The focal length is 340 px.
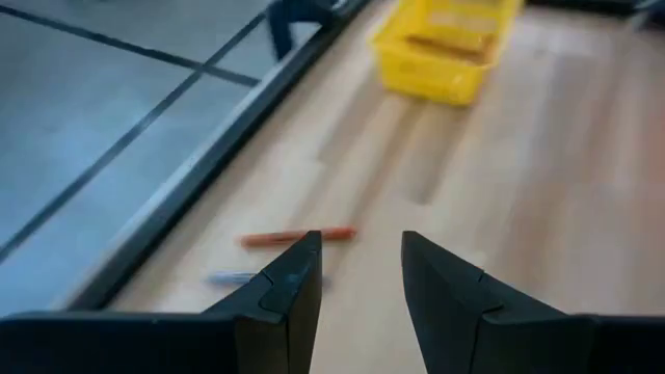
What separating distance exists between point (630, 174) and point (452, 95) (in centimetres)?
15.8

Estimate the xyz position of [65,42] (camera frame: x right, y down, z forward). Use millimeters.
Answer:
(-1851, -1018, 2292)

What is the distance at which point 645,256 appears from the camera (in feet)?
0.756

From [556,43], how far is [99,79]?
237.3 cm

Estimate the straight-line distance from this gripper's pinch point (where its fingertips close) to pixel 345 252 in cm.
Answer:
15.1

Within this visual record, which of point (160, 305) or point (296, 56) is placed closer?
point (160, 305)

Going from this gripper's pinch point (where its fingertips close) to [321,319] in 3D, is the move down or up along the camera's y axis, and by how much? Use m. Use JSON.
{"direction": "down", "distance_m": 0.070}

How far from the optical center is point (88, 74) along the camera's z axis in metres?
2.034

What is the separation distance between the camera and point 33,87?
201.5 cm

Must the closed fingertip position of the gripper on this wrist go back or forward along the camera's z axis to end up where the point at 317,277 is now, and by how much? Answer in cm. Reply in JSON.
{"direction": "back", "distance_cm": 2.6}

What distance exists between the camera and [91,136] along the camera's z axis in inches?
67.29

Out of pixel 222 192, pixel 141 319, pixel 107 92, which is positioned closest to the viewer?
pixel 141 319

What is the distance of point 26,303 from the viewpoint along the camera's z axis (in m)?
1.234

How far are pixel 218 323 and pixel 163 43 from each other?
100.87 inches

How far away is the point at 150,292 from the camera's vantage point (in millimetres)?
257

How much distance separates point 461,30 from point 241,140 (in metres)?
0.281

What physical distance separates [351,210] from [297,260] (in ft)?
0.656

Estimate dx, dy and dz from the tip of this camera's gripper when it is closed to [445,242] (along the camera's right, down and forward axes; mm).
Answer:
(73, 21, 144)

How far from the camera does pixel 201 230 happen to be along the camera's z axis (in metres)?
0.284

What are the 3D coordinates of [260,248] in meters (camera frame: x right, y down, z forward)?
(-0.059, 0.047, 0.268)

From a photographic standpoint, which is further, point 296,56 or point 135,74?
point 135,74

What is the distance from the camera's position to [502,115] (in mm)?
318

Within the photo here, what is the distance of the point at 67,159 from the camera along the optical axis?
163.5 cm

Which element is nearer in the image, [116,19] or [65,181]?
[65,181]

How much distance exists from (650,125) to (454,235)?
0.693 feet

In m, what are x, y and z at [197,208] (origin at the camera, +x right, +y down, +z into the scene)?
(-0.121, 0.016, 0.297)

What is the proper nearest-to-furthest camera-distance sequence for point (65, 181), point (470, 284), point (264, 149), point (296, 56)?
point (470, 284), point (264, 149), point (296, 56), point (65, 181)
